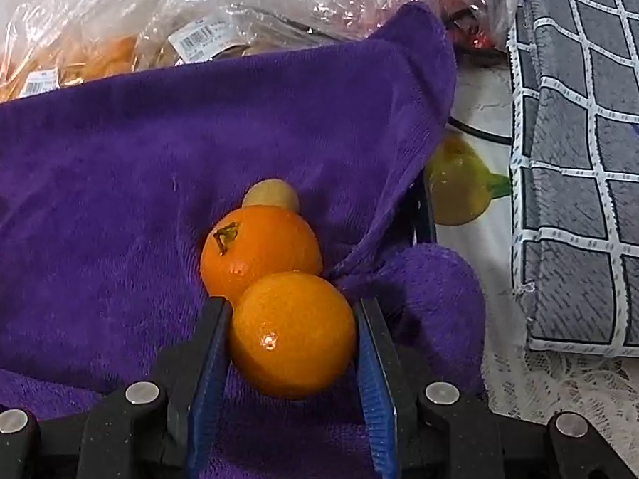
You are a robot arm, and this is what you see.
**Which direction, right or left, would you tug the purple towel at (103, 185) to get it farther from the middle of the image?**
left

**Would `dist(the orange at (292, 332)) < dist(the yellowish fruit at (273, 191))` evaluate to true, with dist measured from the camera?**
yes

